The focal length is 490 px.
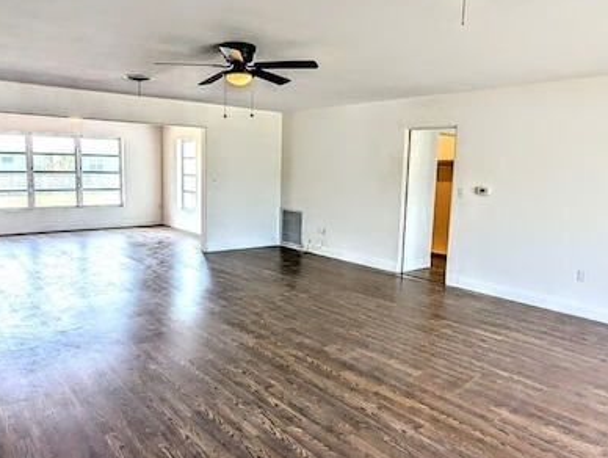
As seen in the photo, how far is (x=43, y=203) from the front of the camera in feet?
32.7

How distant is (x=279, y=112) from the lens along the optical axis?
8.61 m

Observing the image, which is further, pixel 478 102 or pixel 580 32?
pixel 478 102

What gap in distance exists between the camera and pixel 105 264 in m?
7.10

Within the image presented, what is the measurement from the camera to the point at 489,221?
5831 millimetres

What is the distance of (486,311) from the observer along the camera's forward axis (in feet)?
17.1

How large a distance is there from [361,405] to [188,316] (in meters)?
2.26

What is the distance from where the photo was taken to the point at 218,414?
9.68ft

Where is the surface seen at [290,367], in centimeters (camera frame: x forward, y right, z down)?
(366, -10, 104)

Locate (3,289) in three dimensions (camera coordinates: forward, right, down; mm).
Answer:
(5651, -3496, 702)

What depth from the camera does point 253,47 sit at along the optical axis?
3622 millimetres

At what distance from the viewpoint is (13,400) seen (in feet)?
9.95

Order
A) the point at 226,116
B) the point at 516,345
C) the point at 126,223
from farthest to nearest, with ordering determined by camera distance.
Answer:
1. the point at 126,223
2. the point at 226,116
3. the point at 516,345

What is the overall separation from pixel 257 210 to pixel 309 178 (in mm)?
1120

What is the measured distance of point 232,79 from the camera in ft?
13.0

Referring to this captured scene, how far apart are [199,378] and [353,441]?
1.23 meters

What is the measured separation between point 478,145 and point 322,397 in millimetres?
3909

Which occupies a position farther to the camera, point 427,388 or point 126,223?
point 126,223

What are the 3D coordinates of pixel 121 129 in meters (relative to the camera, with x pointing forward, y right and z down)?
(10.63, -3.98, -2.16)

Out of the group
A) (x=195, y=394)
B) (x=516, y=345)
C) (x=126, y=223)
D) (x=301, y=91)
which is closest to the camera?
(x=195, y=394)

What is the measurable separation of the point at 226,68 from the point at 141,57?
2.48 feet

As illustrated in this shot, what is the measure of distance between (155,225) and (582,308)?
8.96 meters

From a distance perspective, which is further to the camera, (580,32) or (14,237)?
(14,237)
